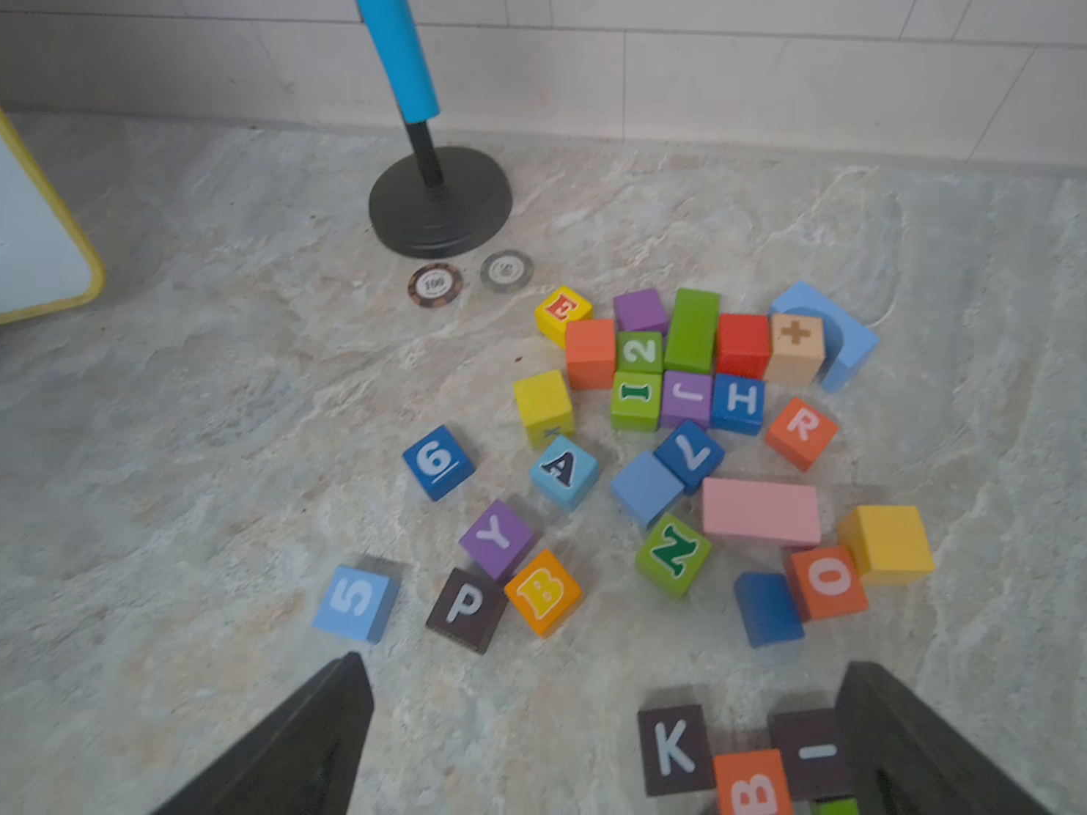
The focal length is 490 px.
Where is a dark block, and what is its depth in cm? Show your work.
Position in the image: (673, 728)
Opposite edges: (642, 754), (709, 746)
Apparent size = √((709 - 642)² + (754 - 746)²) = 67 px
Actual size ≈ 3.0 cm
Distance = focal length × actual size / apparent size = 490 × 3.0 / 67 = 21.9 cm
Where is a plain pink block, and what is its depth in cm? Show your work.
Position in the image: (751, 511)
Opposite edges: (702, 506), (818, 517)
Apparent size = √((818 - 702)² + (517 - 506)²) = 117 px
Actual size ≈ 6.2 cm
Distance = focal length × actual size / apparent size = 490 × 6.2 / 117 = 26.0 cm
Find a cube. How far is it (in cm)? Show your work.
Position in the image: (439, 462)
Opposite edges: (421, 440), (455, 486)
Apparent size = √((455 - 421)² + (486 - 440)²) = 57 px
Actual size ≈ 3.4 cm
Distance = focal length × actual size / apparent size = 490 × 3.4 / 57 = 29.2 cm
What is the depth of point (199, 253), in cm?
41.2
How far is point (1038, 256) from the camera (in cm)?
36.8
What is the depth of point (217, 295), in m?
0.387
